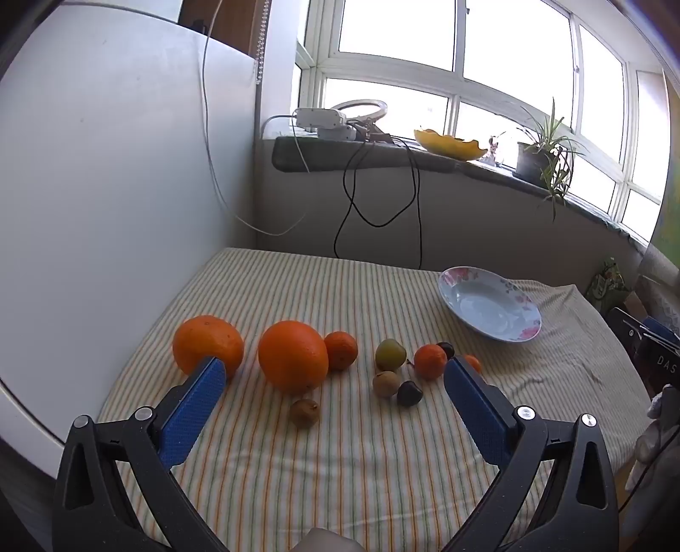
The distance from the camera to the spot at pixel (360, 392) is 9.4 in.
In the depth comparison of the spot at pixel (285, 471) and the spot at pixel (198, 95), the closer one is the spot at pixel (285, 471).
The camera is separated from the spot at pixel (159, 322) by 11.3 in.
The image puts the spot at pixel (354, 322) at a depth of 12.9 in.
